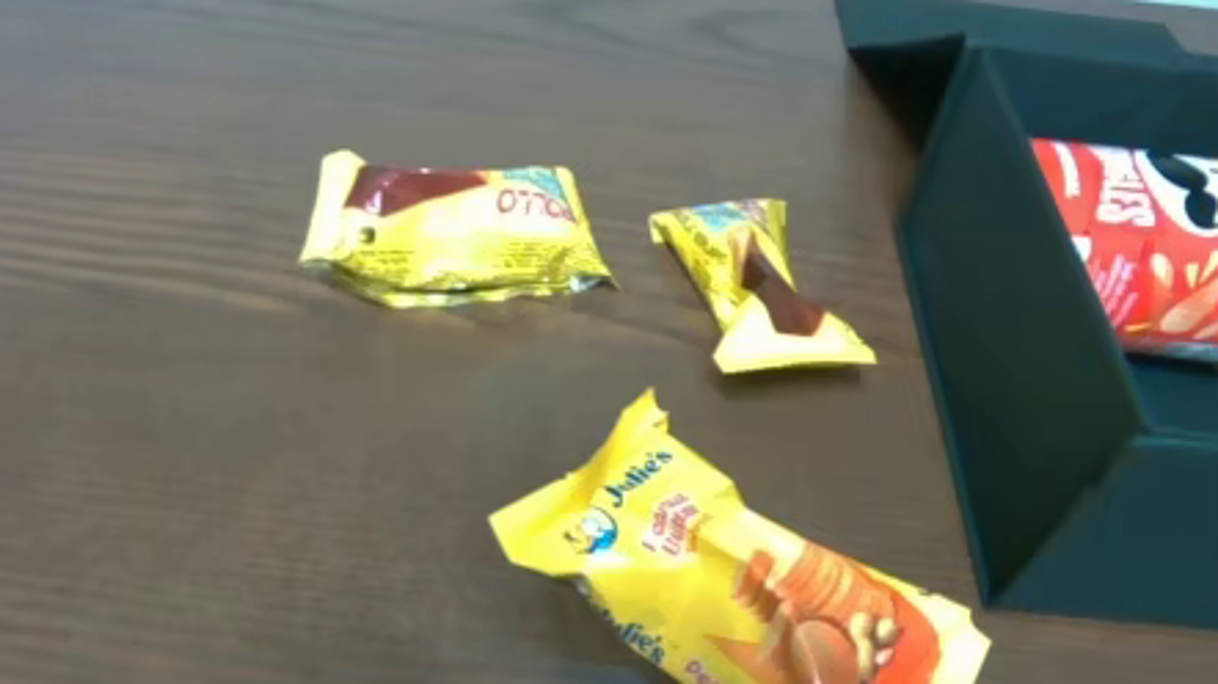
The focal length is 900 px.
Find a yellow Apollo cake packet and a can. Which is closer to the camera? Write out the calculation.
Yellow Apollo cake packet: pixel (431, 238), depth ≈ 29.9 cm
Can: pixel (1208, 238), depth ≈ 27.1 cm
Depths: 27.1 < 29.9
Closer: can
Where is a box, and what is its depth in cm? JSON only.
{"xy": [1189, 500], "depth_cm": 20.8}
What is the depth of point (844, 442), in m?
0.291
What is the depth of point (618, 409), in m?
0.292
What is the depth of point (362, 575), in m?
0.245
